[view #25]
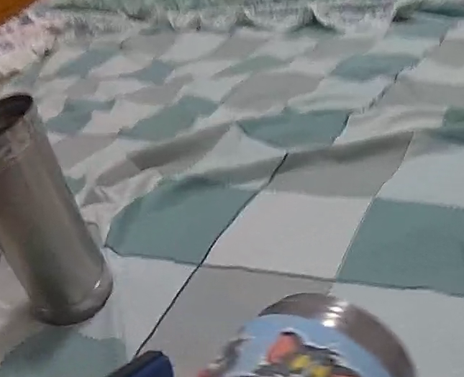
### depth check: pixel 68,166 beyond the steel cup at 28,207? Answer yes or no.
Yes.

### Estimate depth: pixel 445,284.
30.9 cm.

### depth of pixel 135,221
45.1 cm.

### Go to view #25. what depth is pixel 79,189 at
51.6 cm.

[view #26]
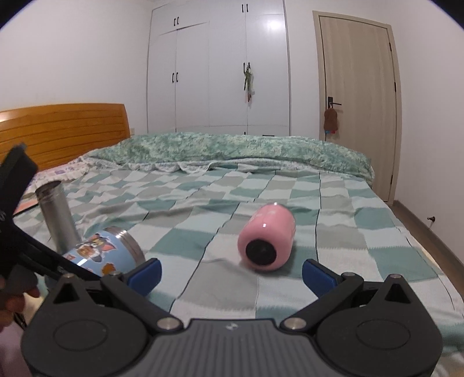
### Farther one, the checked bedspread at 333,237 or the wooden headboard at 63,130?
The wooden headboard.

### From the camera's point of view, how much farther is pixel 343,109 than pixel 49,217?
153.3 cm.

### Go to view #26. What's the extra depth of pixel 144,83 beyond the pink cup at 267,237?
197.7 cm.

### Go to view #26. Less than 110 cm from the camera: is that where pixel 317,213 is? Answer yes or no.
Yes.

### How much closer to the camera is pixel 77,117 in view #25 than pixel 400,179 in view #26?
105.2 cm.

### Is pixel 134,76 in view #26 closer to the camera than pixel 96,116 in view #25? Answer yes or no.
No.

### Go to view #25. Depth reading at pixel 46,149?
31.6 cm.

